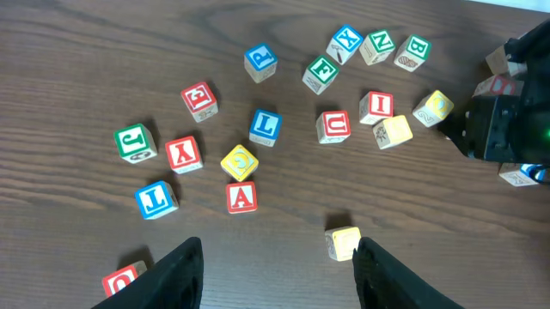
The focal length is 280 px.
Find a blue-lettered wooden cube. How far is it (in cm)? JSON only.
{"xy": [260, 58], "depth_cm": 32.8}
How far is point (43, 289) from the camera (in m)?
0.275
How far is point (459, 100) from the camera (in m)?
0.384
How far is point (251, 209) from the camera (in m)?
0.288
